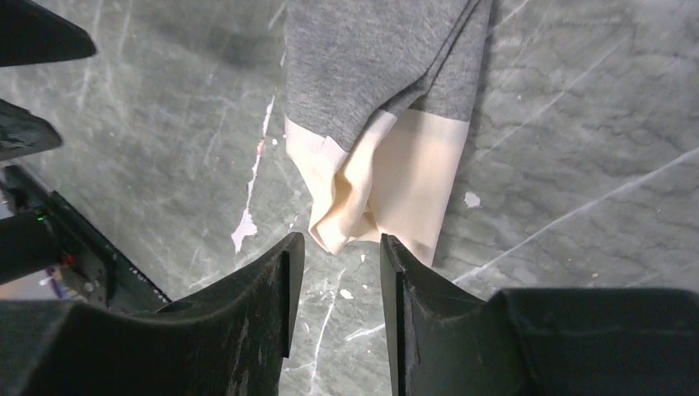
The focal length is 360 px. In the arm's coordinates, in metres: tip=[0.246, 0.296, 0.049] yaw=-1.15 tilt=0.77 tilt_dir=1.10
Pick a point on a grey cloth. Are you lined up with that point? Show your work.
Grey cloth: pixel (384, 54)
Spot straight below the gripper: (373, 221)
Offset right in the picture ≈ 0.003 m
Offset up in the picture ≈ 0.075 m
Picture right, in the arm's axes = (cos(yaw), sin(yaw)) = (cos(-1.15), sin(-1.15)) = (0.408, -0.913)
Picture up, in the arm's axes = (-sin(yaw), cos(yaw)) = (0.913, 0.408)
Move = offset right * picture right + offset up * picture up = 0.003 * (0.408, -0.913) + 0.075 * (0.913, 0.408) = (0.070, 0.028) m
Goal = tip + move = (0.246, 0.296) + (0.070, 0.028) = (0.316, 0.324) m
Distance to move = sqrt(0.070^2 + 0.028^2) = 0.075 m
Lined up (within 0.02 m)? 0.075 >= 0.02, so no
